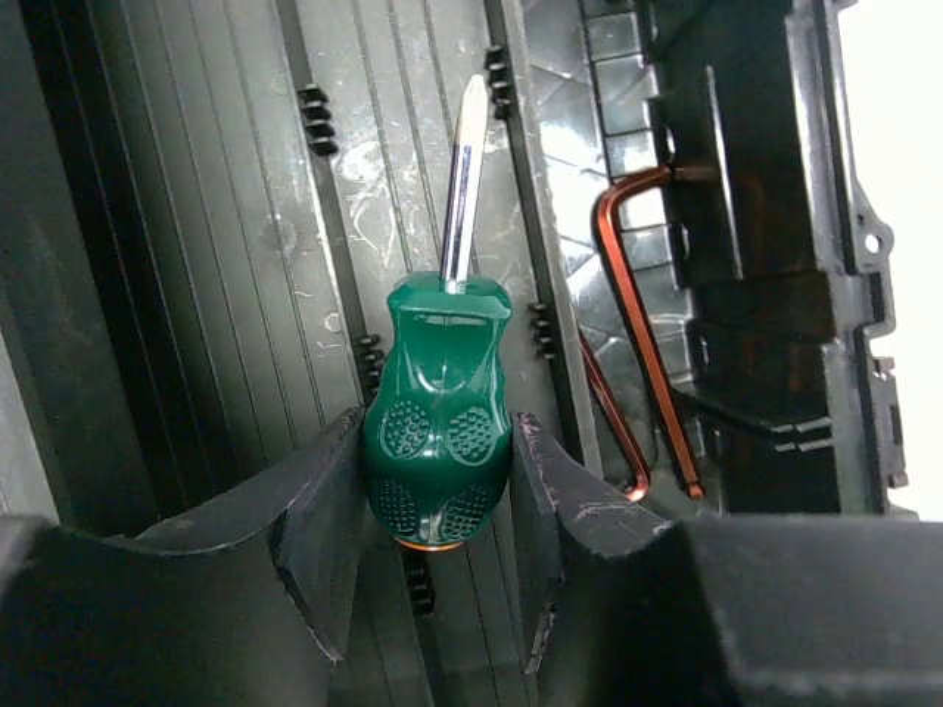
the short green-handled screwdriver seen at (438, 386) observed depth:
0.12 meters
